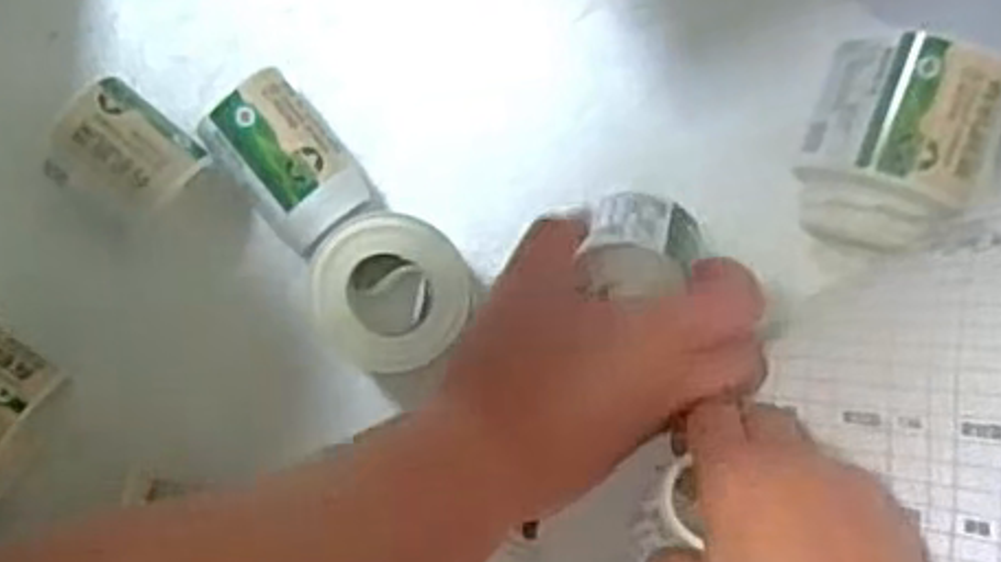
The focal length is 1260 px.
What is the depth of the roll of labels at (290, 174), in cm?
56.1
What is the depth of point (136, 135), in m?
0.538
